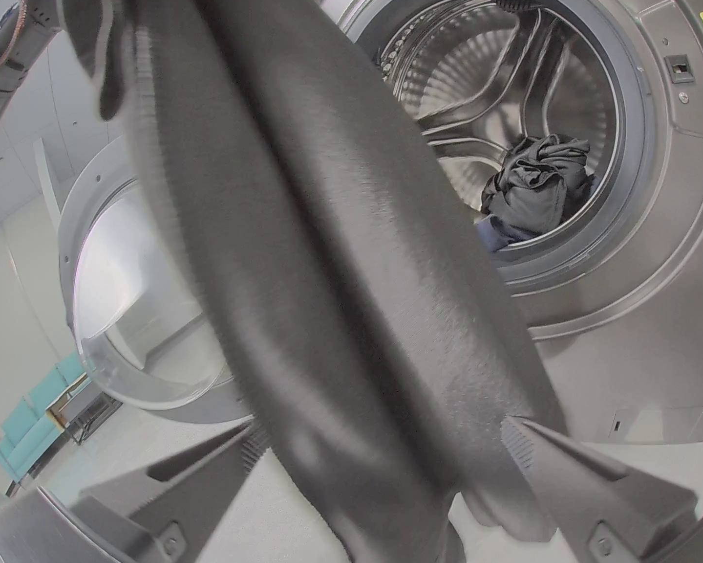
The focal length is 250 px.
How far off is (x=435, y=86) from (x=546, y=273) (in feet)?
1.469

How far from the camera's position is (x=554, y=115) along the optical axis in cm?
29.9

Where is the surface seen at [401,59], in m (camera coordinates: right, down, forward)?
(0.089, -0.456, 0.415)

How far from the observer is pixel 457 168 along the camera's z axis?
0.473 metres

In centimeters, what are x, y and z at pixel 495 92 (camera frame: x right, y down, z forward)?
(24.3, -33.9, 34.3)

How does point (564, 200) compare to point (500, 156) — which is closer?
point (564, 200)

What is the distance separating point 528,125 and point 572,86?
11.1 centimetres

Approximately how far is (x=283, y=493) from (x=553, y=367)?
0.589 meters

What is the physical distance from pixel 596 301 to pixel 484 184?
338 millimetres

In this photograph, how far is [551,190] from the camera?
25.5 cm

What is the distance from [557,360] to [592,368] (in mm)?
44

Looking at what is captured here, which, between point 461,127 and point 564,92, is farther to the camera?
point 461,127

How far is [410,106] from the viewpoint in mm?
483

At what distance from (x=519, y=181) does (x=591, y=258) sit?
17.4cm

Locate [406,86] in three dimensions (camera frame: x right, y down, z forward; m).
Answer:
(0.105, -0.416, 0.453)

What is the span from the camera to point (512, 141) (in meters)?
0.364

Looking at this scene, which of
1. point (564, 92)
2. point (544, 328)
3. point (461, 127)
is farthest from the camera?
point (461, 127)

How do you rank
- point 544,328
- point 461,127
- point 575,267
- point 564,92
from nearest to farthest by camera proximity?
1. point 575,267
2. point 544,328
3. point 564,92
4. point 461,127

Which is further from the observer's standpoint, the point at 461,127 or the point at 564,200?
the point at 461,127

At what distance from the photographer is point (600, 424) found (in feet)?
0.704

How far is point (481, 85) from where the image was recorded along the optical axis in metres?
0.354

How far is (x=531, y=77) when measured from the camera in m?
0.291

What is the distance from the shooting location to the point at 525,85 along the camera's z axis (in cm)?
30.3
